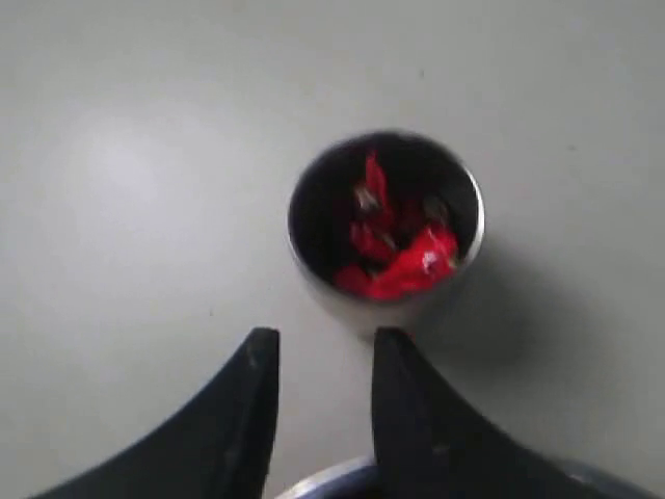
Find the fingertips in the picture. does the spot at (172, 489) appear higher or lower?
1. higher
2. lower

2

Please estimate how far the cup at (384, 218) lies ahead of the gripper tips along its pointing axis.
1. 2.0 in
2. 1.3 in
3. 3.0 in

3

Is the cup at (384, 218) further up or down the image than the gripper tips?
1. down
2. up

2

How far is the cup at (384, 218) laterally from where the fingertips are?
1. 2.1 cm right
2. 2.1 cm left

1

